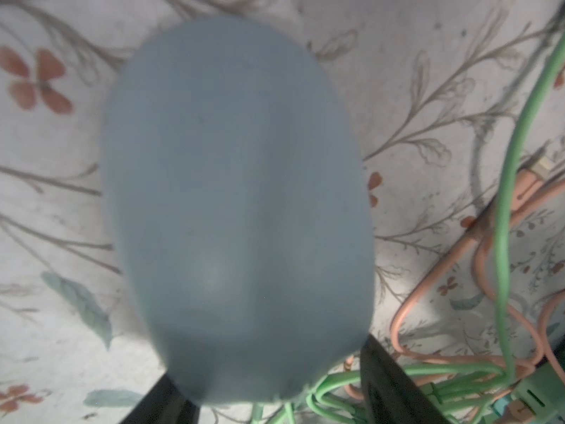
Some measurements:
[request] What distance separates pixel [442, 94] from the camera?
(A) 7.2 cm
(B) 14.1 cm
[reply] (A) 7.2 cm
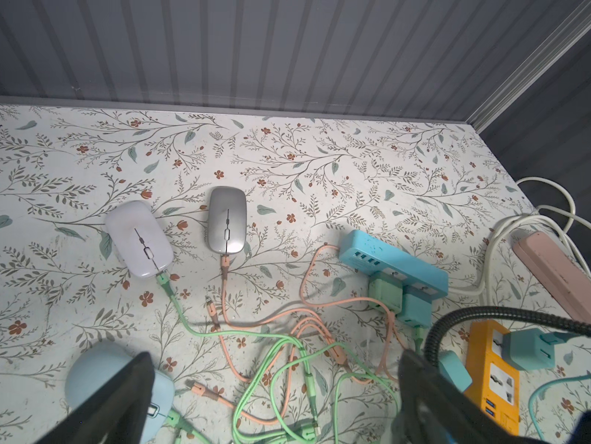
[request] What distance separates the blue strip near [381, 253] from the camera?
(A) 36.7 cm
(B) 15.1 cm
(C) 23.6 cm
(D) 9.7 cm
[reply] (A) 36.7 cm
